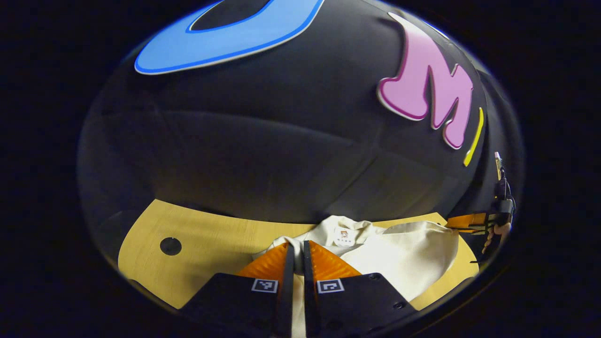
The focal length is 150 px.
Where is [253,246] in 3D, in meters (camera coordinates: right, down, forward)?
(-0.103, 0.184, 0.281)

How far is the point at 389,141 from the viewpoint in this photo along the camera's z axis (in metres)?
0.209

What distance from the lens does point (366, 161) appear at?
233 millimetres

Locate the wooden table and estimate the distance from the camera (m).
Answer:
[211, 244], 0.252 m

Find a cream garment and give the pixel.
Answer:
(404,256)

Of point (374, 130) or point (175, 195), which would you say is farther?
point (175, 195)

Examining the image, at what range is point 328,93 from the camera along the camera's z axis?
0.513 ft

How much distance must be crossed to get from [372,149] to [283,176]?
15.1 cm

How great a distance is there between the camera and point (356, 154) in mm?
222

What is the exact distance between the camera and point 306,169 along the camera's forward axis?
23.4cm

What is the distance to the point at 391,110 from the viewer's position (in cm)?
16.7

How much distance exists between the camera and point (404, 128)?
192mm

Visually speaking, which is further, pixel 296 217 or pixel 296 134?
pixel 296 217

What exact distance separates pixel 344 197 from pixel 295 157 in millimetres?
147

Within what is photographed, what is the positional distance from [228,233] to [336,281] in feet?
1.031

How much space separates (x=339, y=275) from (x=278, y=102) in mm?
197

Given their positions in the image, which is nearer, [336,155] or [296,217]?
[336,155]

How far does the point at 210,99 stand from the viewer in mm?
142

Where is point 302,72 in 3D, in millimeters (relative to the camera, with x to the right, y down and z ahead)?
(3, -130, 136)
